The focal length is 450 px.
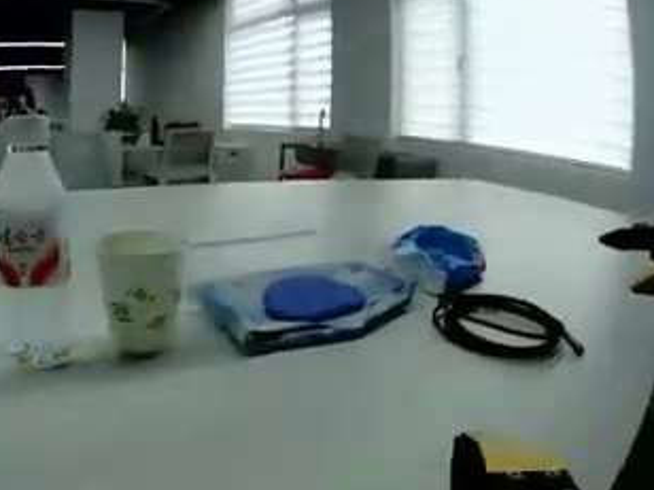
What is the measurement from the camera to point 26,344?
25.7 cm

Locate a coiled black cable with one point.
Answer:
[502, 323]

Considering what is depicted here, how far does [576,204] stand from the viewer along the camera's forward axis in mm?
1501

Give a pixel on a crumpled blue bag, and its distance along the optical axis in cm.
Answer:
(440, 255), 53.9 cm

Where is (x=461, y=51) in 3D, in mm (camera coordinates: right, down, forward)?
(964, -1242, 2719)

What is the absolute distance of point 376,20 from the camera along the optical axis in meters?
3.11

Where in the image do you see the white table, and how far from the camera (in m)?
(236, 480), 0.208 m

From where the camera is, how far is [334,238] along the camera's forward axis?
72.0 cm

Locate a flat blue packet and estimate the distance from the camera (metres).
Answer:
[306,304], 0.412 metres

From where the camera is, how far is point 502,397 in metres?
0.31

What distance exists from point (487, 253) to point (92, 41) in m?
5.69

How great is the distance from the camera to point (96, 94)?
4863mm

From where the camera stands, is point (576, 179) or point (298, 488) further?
point (576, 179)

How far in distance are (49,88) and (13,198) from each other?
583.6 cm

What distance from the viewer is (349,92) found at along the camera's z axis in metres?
3.44

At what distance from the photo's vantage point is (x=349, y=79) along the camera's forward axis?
11.232ft

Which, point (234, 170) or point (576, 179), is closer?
point (576, 179)

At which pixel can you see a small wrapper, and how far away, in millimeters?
(41,355), 265 millimeters

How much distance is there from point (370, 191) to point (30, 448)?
113.2 cm

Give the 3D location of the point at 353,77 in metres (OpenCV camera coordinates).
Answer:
(0.255, -1.302, 3.382)

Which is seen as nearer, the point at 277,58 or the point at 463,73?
the point at 463,73

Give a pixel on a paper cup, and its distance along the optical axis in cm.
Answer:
(141, 291), 28.7 cm

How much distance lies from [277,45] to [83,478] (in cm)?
435.4
